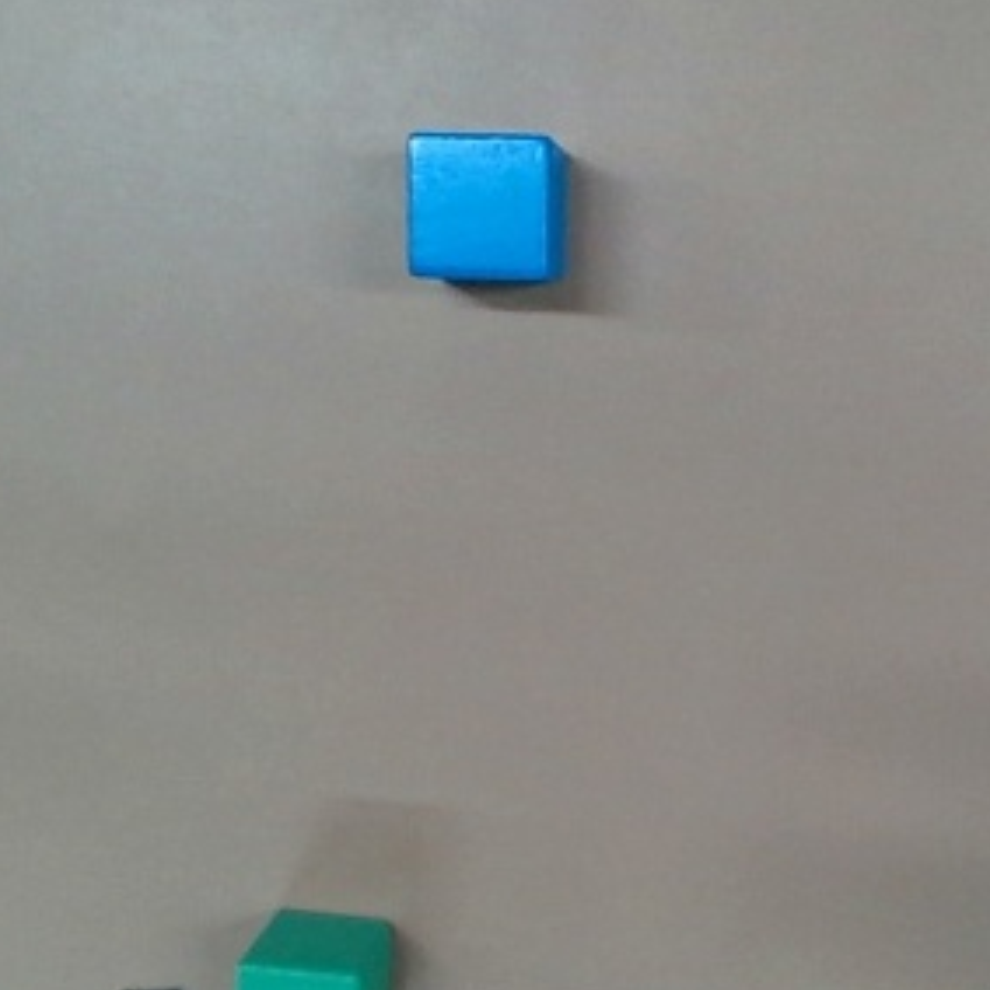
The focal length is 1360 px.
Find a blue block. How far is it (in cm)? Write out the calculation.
Position in the image: (484, 187)
Edges: (411, 208), (564, 208)
Apparent size = 564 − 411 = 153 px
True size ≈ 5.4 cm
Depth = focal length × true size ÷ apparent size = 1360 × 5.4 ÷ 153 = 48.0 cm
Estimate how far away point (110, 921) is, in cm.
57.2
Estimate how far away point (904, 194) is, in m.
0.508
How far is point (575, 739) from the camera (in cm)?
55.0
